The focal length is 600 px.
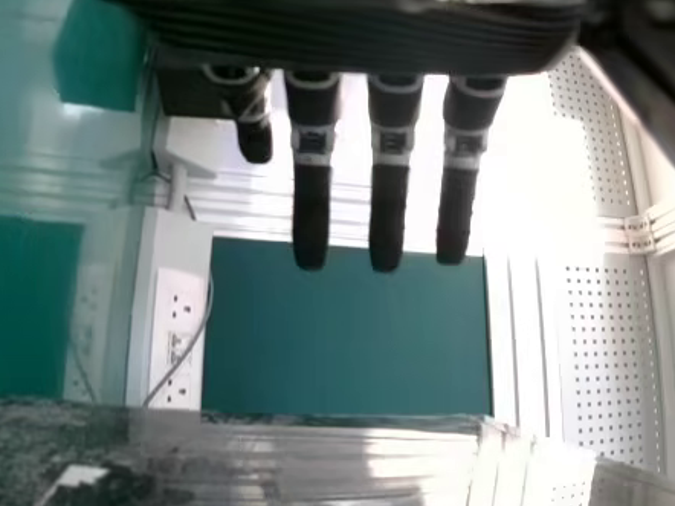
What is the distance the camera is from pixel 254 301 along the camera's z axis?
0.880 m

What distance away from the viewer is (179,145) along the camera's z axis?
829 millimetres

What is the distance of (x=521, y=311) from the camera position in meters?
0.967

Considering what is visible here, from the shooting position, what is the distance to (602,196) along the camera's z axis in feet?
3.510

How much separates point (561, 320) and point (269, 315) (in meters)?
0.496

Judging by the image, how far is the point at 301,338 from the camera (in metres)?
0.882

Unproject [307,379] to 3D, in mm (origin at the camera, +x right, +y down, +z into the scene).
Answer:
(-44, 188, 868)

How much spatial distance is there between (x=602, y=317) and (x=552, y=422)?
219 millimetres

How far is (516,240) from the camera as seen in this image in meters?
1.002

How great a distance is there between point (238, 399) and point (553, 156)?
2.348 feet

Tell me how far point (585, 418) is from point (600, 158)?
0.507 meters

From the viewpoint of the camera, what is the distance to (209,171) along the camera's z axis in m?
0.875

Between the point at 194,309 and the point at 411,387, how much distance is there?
0.350 metres

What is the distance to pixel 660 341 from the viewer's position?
99.3 centimetres

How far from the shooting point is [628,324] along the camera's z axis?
1006mm

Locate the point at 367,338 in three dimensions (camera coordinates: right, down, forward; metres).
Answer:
(0.045, 0.131, 0.902)

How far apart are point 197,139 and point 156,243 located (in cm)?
18.2

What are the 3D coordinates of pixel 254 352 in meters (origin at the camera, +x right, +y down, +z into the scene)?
(-0.122, 0.146, 0.861)
